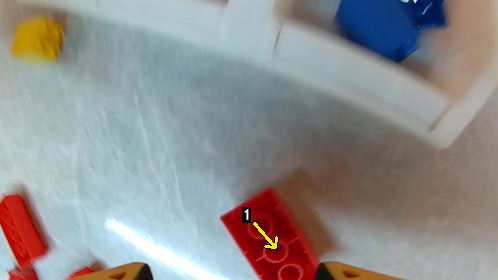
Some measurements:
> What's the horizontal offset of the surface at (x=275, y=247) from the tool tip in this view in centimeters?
2.4 right
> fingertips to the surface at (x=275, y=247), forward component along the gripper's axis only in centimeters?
3.9
